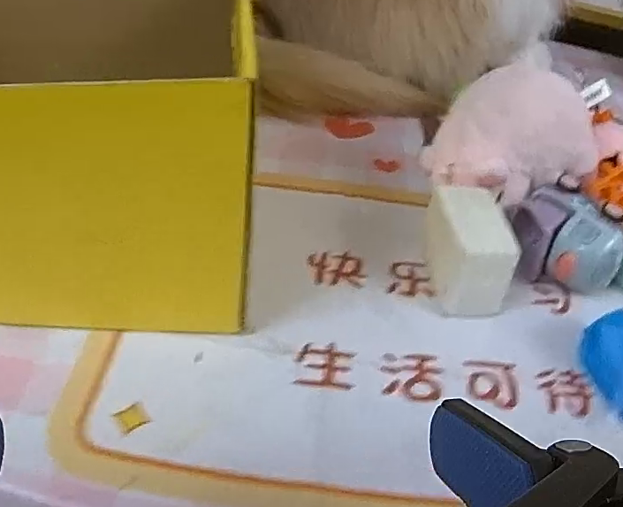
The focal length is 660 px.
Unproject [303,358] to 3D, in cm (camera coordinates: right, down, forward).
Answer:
(-0.3, 4.4, 27.8)

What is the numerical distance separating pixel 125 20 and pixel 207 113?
0.238m

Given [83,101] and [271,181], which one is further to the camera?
[271,181]

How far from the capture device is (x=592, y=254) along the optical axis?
309mm

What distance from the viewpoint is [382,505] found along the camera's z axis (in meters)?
0.226

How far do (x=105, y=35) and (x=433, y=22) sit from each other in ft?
0.743

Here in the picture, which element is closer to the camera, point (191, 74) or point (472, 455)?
point (472, 455)

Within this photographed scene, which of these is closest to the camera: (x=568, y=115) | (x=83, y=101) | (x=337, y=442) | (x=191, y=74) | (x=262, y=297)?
(x=83, y=101)

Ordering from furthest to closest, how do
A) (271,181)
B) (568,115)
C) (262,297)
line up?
(271,181) → (568,115) → (262,297)

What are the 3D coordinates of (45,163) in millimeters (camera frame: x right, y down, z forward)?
(-95, -33, 222)

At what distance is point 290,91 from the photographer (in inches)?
17.41

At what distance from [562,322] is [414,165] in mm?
148

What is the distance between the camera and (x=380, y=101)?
45.1 cm

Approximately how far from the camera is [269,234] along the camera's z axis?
34.2 cm

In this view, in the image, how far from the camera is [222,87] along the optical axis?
0.209m

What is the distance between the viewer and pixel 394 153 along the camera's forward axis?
422 mm

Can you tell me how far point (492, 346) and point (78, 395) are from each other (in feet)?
0.602

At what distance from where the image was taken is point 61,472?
219 mm

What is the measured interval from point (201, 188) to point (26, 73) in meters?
0.255

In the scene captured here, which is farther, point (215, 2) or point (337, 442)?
point (215, 2)

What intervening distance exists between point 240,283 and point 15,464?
4.49 inches

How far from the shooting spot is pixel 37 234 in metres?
0.242

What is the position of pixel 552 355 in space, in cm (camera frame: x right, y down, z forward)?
(11.5, 4.7, 29.5)
